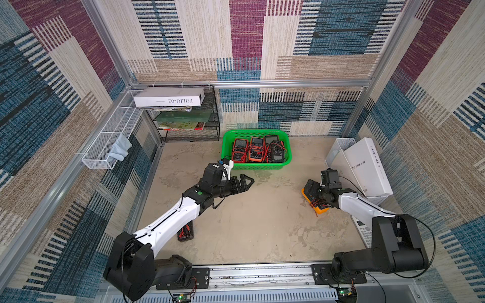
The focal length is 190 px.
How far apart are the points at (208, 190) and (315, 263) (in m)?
0.54
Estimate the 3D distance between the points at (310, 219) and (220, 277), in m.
0.47
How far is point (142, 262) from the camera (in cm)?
39.7
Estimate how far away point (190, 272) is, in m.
0.68
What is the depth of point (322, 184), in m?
0.77
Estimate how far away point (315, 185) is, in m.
0.85
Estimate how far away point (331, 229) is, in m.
0.87
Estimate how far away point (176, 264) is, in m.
0.61
